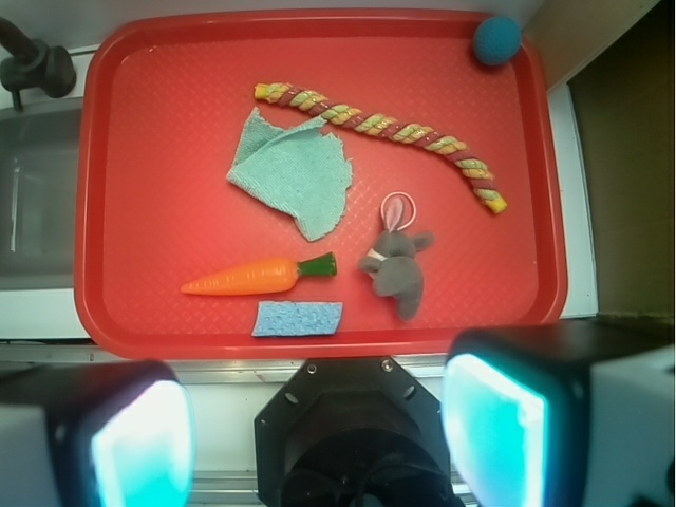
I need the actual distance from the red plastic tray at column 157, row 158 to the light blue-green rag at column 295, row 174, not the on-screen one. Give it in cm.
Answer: 12.5 cm
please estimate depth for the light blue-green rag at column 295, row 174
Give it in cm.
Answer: 28.0 cm
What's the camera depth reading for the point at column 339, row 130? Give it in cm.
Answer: 30.0 cm
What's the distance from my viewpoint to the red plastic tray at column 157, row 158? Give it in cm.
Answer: 30.0 cm
